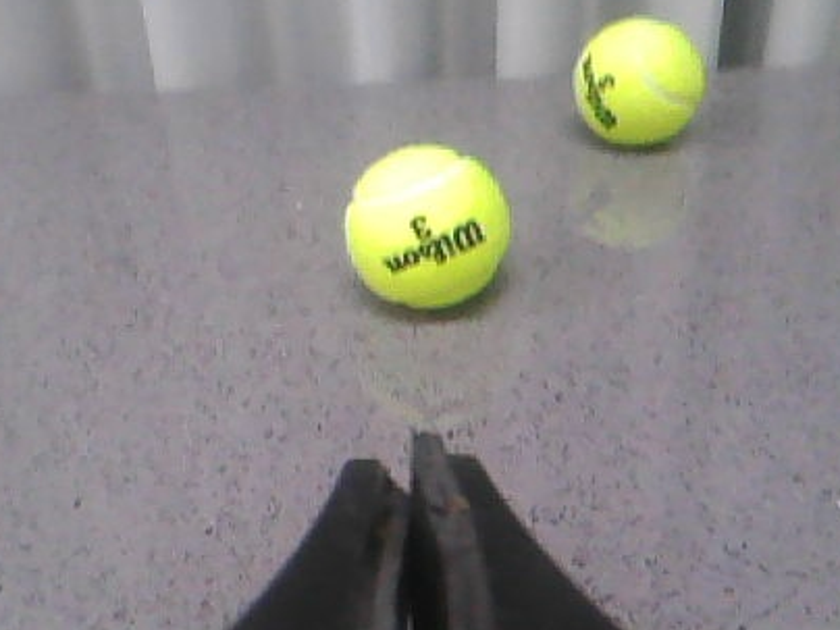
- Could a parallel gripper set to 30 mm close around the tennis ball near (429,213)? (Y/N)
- N
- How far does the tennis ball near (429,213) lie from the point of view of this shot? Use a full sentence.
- The photo places the tennis ball near (429,213) at a depth of 379 mm.
